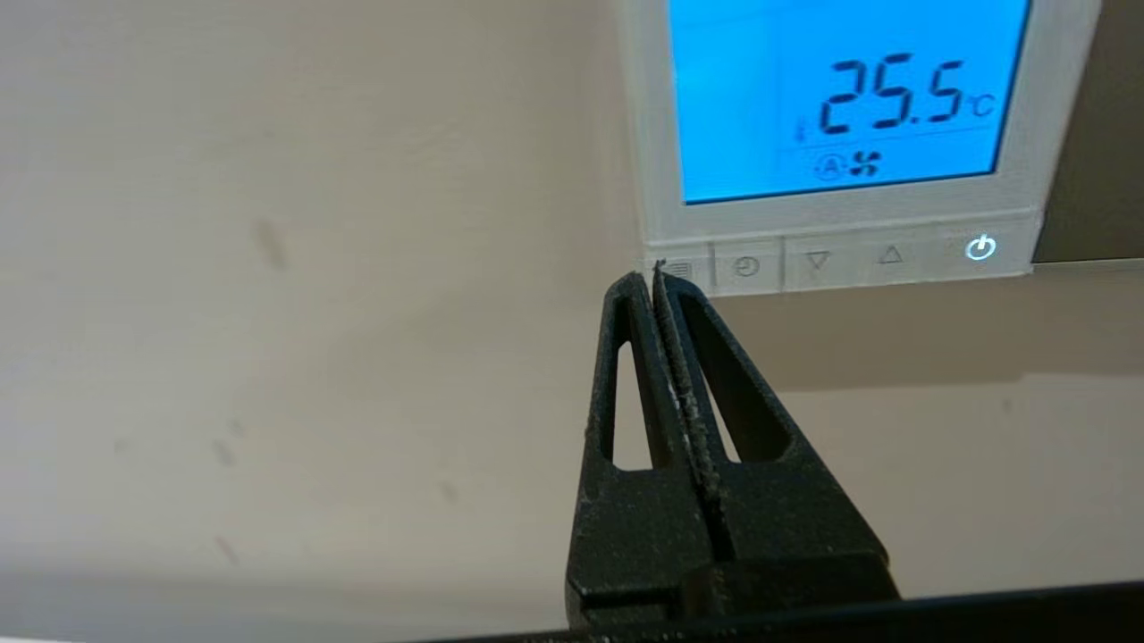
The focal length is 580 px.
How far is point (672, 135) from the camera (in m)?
0.12
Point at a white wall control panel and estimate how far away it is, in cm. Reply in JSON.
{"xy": [840, 212], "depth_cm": 12.1}
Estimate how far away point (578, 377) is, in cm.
17.3
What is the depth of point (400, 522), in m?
0.22
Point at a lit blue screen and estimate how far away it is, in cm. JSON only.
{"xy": [760, 116], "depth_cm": 11.4}
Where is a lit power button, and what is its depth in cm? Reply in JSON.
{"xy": [981, 247], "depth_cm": 11.9}
